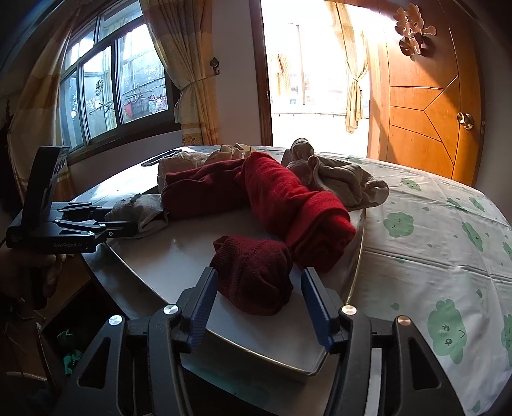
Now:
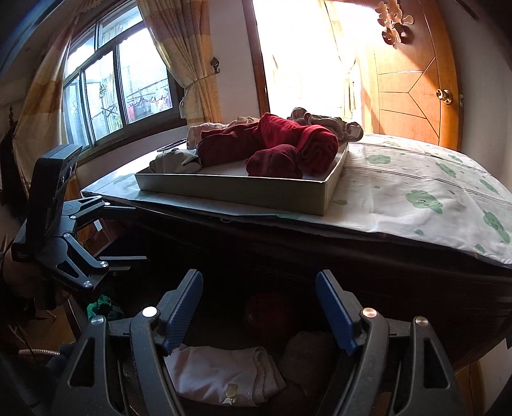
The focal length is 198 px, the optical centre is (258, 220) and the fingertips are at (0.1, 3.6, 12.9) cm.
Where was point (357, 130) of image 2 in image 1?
[383, 194]
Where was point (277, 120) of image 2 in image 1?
[268, 169]
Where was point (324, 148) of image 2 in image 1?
[334, 246]
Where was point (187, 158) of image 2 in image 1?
[147, 217]
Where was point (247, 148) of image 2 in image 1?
[226, 199]
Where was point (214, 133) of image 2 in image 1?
[183, 178]
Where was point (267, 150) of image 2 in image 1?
[240, 251]
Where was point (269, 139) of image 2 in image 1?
[254, 199]
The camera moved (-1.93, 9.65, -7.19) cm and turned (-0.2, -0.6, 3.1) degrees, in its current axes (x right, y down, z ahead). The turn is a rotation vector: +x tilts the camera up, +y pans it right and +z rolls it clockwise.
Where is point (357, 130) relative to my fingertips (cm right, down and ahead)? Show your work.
Match in image 1: (383, 194)
Lens distortion: too large to triangulate
Depth by eye ≈ 23.9 cm
Right of the camera ≈ 14.4 cm
Down from the camera ≈ -13.2 cm
Offset = (right, down, depth) − fingertips = (14.4, -13.2, 23.9) − (0.1, 3.6, 12.9) = (14.3, -16.8, 11.0) cm
If I closed now, would that point be between the fingertips? no
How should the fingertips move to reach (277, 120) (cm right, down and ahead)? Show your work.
Match in image 1: (268, 169)
Lens distortion: too large to triangulate
Depth by eye ≈ 26.8 cm
Right of the camera ≈ 2.9 cm
Down from the camera ≈ -15.1 cm
Offset = (right, down, depth) − fingertips = (2.9, -15.1, 26.8) − (0.1, 3.6, 12.9) = (2.8, -18.7, 13.9) cm
If I closed now, would that point be between the fingertips? no
